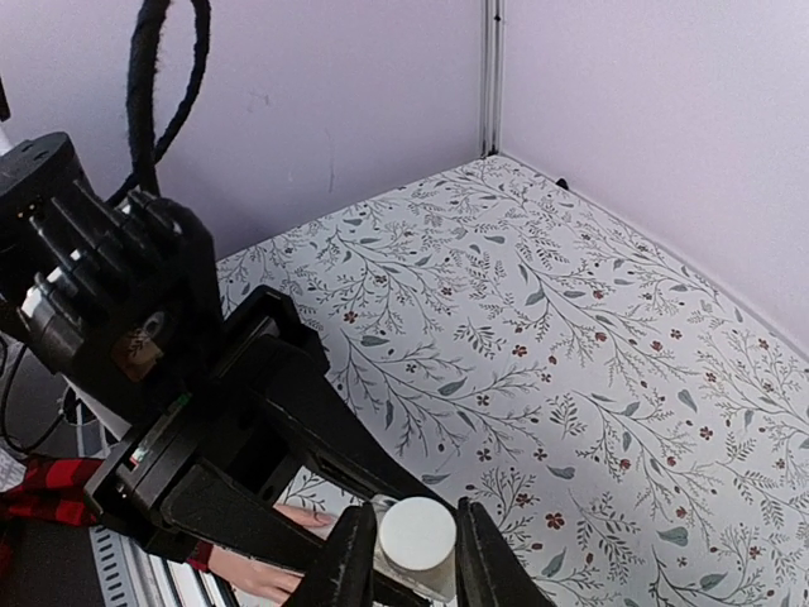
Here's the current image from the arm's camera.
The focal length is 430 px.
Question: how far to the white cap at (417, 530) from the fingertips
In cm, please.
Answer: About 1.8 cm.

